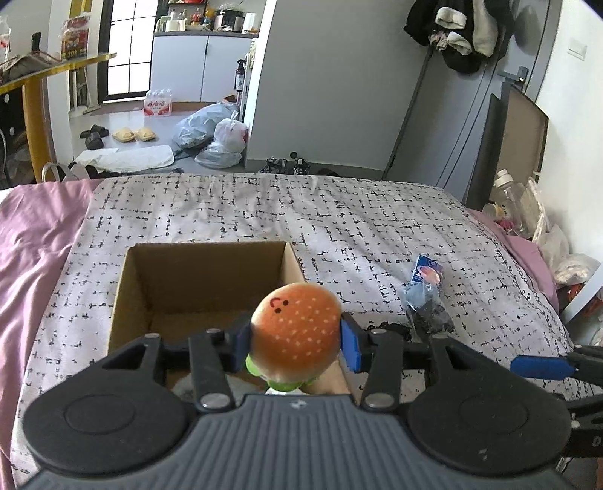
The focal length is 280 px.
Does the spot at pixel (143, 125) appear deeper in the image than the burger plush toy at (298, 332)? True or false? True
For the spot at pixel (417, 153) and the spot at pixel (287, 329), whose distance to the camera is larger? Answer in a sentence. Of the spot at pixel (417, 153) and the spot at pixel (287, 329), the camera is farther from the spot at pixel (417, 153).
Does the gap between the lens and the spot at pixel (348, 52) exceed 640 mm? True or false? True
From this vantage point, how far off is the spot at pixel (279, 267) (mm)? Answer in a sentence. The scene depth at the spot at pixel (279, 267) is 279 mm.
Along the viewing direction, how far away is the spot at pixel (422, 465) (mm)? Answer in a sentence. In camera coordinates, the spot at pixel (422, 465) has a depth of 38 mm.
